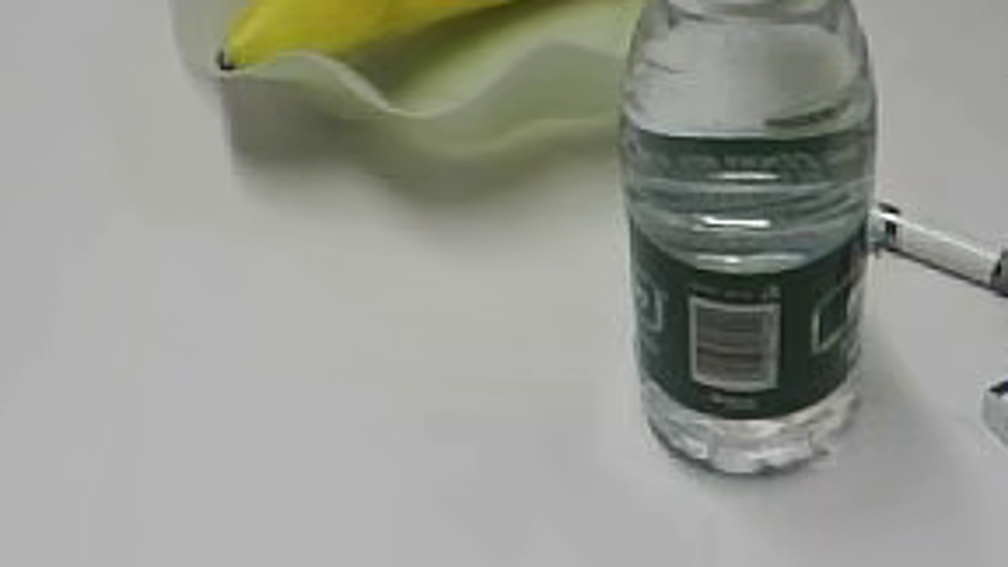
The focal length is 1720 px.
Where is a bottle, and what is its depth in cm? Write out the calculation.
Position in the image: (747, 103)
Edge pixels: (624, 136), (873, 136)
Apparent span = 873 - 624 = 249 px
True span ≈ 5.5 cm
Depth = focal length × true span / apparent span = 1720 × 5.5 / 249 = 38.0 cm
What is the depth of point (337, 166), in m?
0.538
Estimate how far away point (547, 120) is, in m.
0.529
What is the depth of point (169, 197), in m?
0.533
